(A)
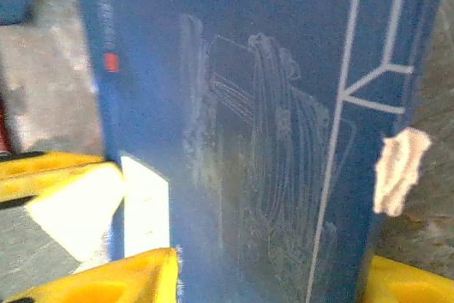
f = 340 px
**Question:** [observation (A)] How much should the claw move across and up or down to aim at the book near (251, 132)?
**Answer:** Left: 0.1 centimetres, then up: 3.8 centimetres.

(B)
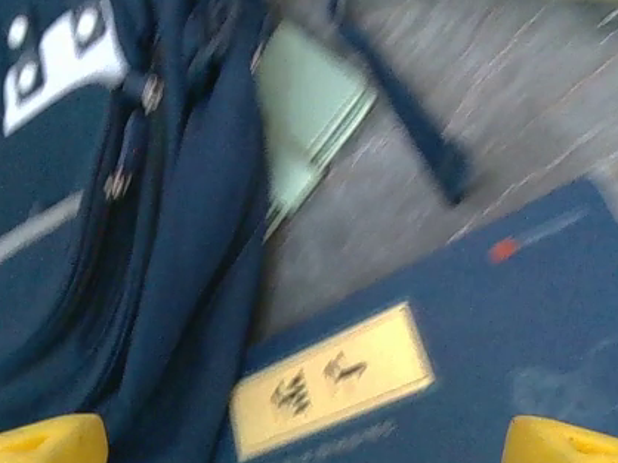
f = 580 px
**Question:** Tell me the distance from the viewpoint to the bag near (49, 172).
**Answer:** 29.0 centimetres.

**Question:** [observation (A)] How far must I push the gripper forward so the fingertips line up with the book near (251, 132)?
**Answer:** 0.5 centimetres.

